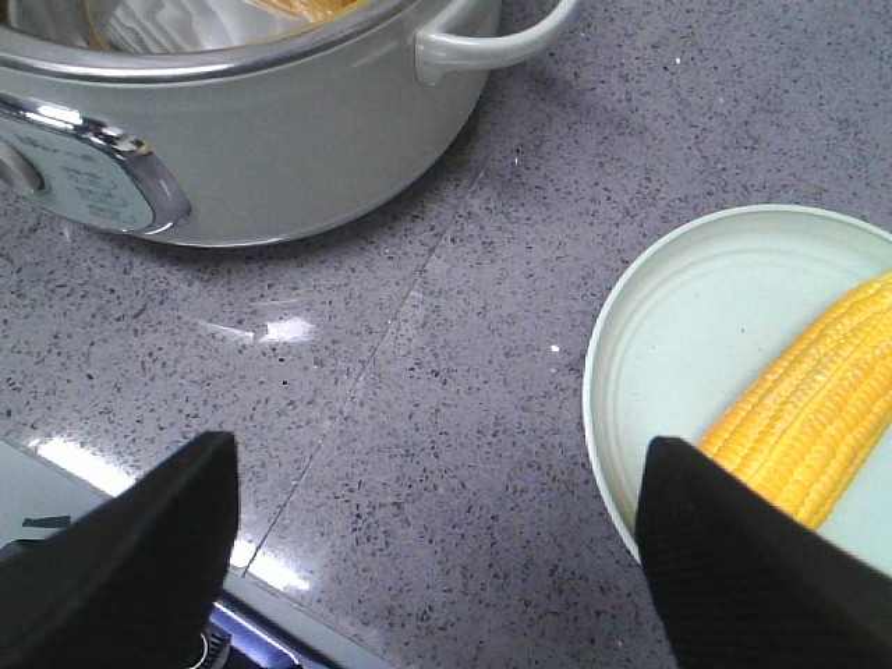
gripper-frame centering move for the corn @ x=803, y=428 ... right 5.5 in; down 2.7 in
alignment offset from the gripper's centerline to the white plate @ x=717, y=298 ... right 5.1 in; down 1.5 in
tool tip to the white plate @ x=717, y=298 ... 9.6 in
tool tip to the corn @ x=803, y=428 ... 8.1 in
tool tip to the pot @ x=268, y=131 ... 5.9 in
